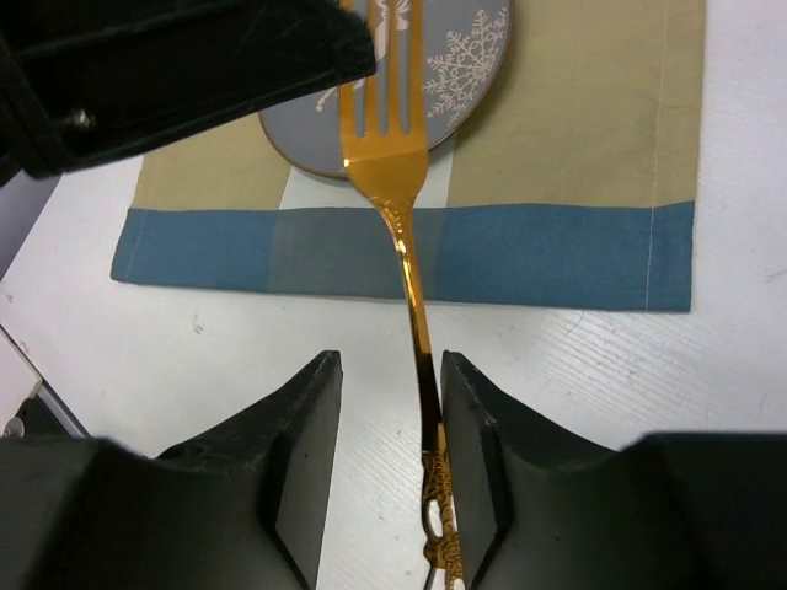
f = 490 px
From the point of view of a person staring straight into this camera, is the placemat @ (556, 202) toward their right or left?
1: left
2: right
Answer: 1
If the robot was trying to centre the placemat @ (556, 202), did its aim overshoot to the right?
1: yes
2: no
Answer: 2
